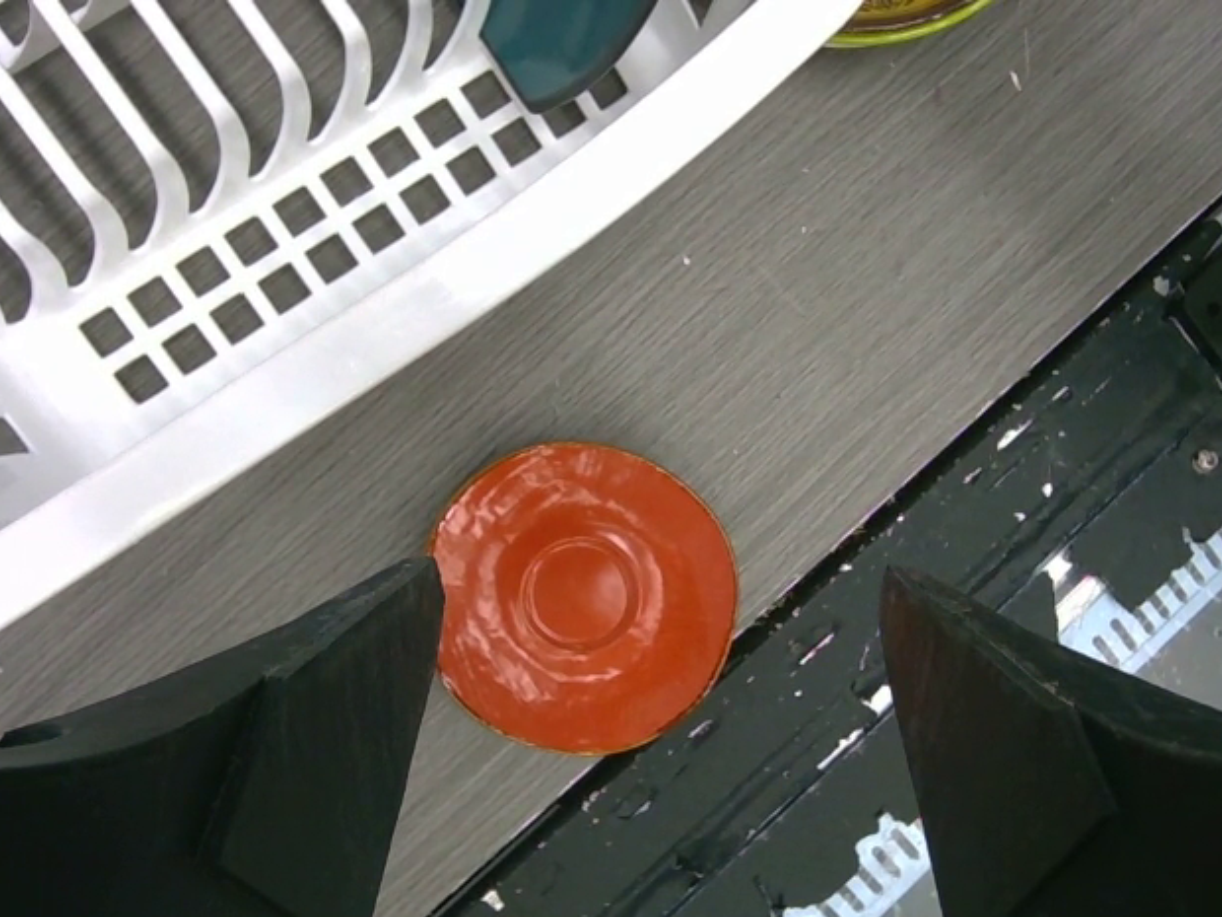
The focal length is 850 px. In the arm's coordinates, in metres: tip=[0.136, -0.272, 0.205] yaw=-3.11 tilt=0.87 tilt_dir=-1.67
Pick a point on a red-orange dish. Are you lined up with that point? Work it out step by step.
Red-orange dish: at (576, 547)
Where the gripper would land if lowered vertically: (592, 518)
Offset right in the image ≈ -0.005 m
Offset up in the image ≈ -0.011 m
Image right, in the arm's axes = (cos(yaw), sin(yaw)) = (cos(-3.11), sin(-3.11)) = (-1.000, -0.032)
Image up, in the arm's axes = (-sin(yaw), cos(yaw)) = (0.032, -1.000)
Move = offset right × image right + offset up × image up = -0.005 × (-1.000, -0.032) + (-0.011) × (0.032, -1.000) = (0.005, 0.011) m
Goal = tip + move = (0.136, -0.272) + (0.005, 0.011) = (0.141, -0.261) m
Distance to move = √(0.005² + 0.011²) = 0.012 m
Lined up (within 0.02 m)? 0.012 < 0.02, so yes
